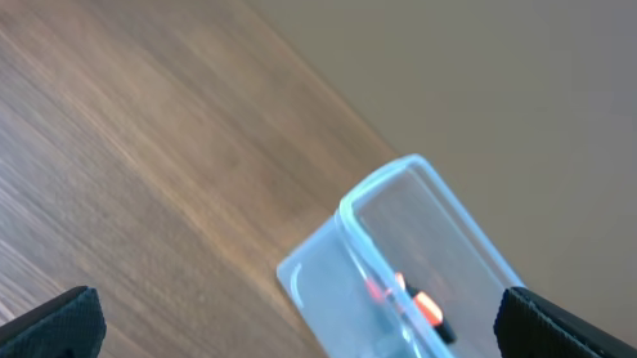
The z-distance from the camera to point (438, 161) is 0.643 m.
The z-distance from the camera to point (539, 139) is 0.580 m.
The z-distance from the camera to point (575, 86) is 0.533 m.
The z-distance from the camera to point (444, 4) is 0.533 m.
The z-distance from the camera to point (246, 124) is 0.434 m.
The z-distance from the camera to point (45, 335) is 0.075 m.
